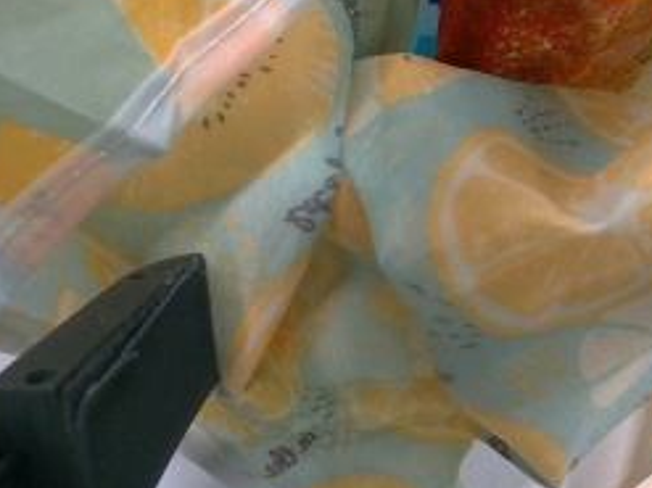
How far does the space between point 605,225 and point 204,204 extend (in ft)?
0.20

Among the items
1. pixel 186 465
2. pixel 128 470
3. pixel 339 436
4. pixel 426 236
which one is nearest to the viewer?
pixel 128 470

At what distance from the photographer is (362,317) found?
10.5 cm

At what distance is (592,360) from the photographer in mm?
93

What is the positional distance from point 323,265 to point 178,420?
0.04 meters

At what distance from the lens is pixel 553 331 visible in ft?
0.31

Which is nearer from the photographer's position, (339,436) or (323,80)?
(323,80)

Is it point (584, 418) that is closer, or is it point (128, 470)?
point (128, 470)

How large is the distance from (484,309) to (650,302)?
0.087 ft

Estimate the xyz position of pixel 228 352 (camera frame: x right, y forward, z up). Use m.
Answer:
(-0.015, 0.090, -0.017)

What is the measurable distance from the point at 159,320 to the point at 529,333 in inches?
2.28

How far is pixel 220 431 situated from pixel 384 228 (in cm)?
5.2

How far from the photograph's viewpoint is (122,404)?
0.07 meters

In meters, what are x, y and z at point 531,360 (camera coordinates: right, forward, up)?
(0.036, 0.097, -0.020)

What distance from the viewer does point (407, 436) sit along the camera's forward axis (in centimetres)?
11.7

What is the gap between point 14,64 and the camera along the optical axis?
75 millimetres

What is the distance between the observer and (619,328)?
88 mm

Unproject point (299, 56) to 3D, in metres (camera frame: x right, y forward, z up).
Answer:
(-0.004, 0.094, 0.030)

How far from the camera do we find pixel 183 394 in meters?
0.08

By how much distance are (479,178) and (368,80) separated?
0.03m

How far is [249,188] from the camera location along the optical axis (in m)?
0.10

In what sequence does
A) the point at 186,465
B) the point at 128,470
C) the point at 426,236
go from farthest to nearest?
the point at 186,465, the point at 426,236, the point at 128,470

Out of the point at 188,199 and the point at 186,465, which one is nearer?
the point at 188,199
